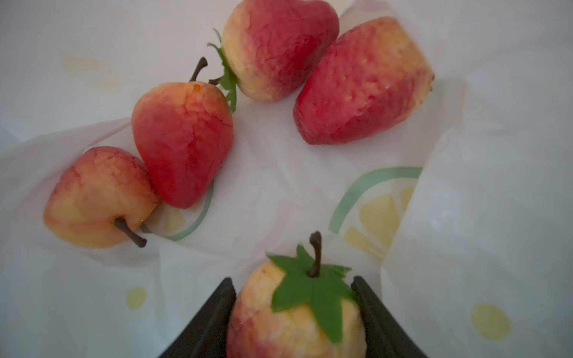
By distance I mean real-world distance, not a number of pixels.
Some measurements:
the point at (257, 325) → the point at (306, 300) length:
0.7 in
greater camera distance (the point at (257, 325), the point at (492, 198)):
The point at (492, 198)
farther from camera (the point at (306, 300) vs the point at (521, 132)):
The point at (521, 132)
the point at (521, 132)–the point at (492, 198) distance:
1.7 in
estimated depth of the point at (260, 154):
5.6 in
